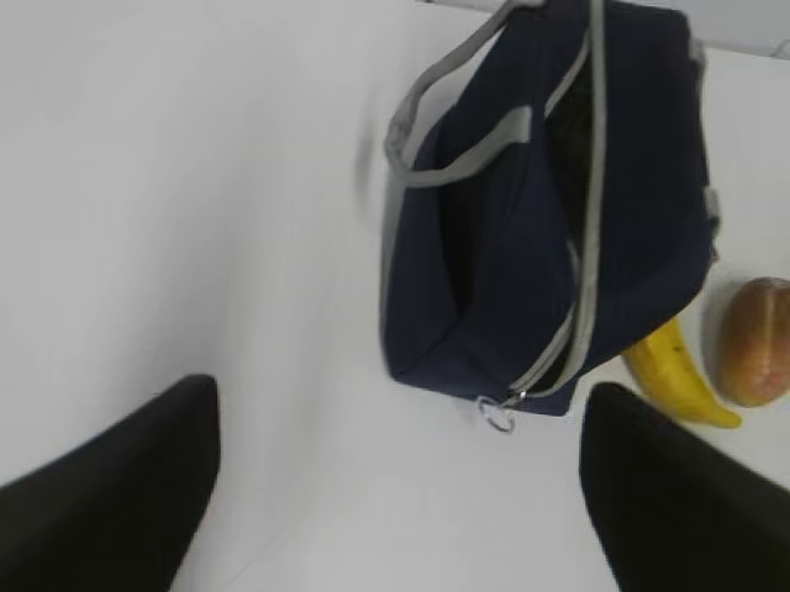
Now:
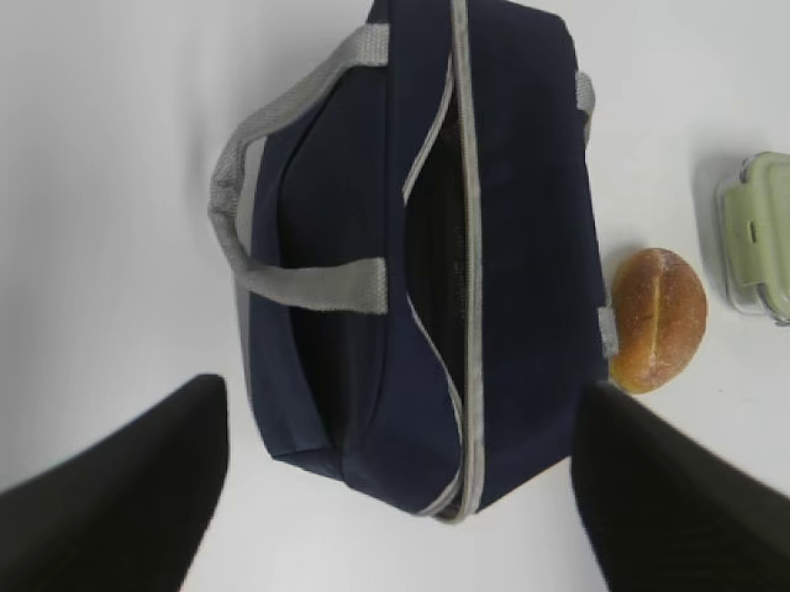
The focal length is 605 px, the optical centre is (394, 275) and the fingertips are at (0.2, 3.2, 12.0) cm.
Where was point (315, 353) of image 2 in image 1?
[451, 238]
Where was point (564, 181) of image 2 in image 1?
[679, 99]
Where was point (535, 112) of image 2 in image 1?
[652, 55]
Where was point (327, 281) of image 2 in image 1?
[477, 150]
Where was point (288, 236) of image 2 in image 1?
[437, 157]
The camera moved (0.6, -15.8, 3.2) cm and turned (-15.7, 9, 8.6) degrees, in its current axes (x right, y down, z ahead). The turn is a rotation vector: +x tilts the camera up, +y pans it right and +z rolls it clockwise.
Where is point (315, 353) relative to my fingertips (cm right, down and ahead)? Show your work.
Match in image 1: (451, 238)
Lens distortion: small
Without the rotation = (451, 238) rotated by (15.7, -9, -8.6) degrees = (336, 63)
Parallax in y = 63 − 353 = -290 px
Pixels from centre = 63 − 275 = -212 px
Depth = (focal length × move down − pixels from centre × move ahead) ÷ parallax = (605 × (-15.8) − (-212) × 3.2) ÷ (-290) = (-9559 − (-678.4)) ÷ (-290) = -8880.6 ÷ (-290) = 30.6 cm
Right of the camera = (x − centre x) × depth ÷ focal length = (315 − 394) × 30.6 ÷ 605 = -4.0 cm
Down from the camera = (y − centre y) × depth ÷ focal length = (353 − 275) × 30.6 ÷ 605 = 3.9 cm
Offset = (right, down, depth) − fingertips = (-4.0, 3.9, 30.6) − (0.2, 3.2, 12.0) = (-4.2, 0.7, 18.6) cm
Between the fingers? no
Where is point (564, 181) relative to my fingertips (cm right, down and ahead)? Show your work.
Match in image 1: (679, 99)
Lens distortion: small
Without the rotation = (679, 99) rotated by (15.7, -9, -8.6) degrees = (556, -123)
Parallax in y = -123 − 181 = -304 px
Pixels from centre = -123 − 275 = -398 px
Depth = (focal length × move down − pixels from centre × move ahead) ÷ parallax = (605 × (-15.8) − (-398) × 3.2) ÷ (-304) = (-9559 − (-1273.6)) ÷ (-304) = -8285.4 ÷ (-304) = 27.3 cm
Right of the camera = (x − centre x) × depth ÷ focal length = (564 − 394) × 27.3 ÷ 605 = 7.7 cm
Down from the camera = (y − centre y) × depth ÷ focal length = (181 − 275) × 27.3 ÷ 605 = -4.2 cm
Offset = (right, down, depth) − fingertips = (7.7, -4.2, 27.3) − (0.2, 3.2, 12.0) = (7.5, -7.4, 15.3) cm
Between the fingers? no
